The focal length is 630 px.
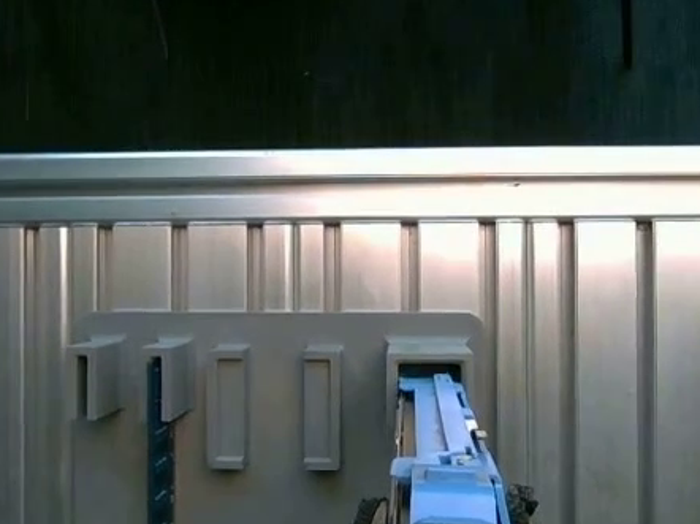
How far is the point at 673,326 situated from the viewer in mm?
306

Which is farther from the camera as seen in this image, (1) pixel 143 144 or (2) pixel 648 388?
(1) pixel 143 144

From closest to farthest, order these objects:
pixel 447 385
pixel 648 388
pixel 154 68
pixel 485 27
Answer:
pixel 447 385 → pixel 648 388 → pixel 485 27 → pixel 154 68

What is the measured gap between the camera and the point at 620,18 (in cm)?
109.0

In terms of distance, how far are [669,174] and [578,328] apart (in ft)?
0.298

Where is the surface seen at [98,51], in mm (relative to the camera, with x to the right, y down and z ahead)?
(-472, -398, 1207)

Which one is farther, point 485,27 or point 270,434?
point 485,27

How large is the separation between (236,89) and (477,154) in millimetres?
940

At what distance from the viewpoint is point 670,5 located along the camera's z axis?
1.082 meters

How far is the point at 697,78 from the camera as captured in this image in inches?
42.42

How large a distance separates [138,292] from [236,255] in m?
0.055

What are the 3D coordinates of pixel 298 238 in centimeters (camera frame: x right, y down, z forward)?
(-2.6, -1.2, 32.4)

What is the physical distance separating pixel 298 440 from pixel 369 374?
0.159 ft

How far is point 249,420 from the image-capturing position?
1.039ft

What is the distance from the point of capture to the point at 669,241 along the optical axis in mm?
306

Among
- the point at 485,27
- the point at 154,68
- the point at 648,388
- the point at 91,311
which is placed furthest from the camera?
the point at 154,68

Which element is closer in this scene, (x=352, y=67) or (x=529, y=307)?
(x=529, y=307)

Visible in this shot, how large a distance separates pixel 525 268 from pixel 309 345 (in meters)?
0.115

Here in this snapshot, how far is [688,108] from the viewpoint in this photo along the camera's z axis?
3.543ft

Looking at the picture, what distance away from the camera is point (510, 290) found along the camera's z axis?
0.314 meters

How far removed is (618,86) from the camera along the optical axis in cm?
109.3

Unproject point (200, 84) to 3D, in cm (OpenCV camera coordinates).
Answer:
(-27.8, -33.1, 118.4)

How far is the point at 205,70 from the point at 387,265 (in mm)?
978
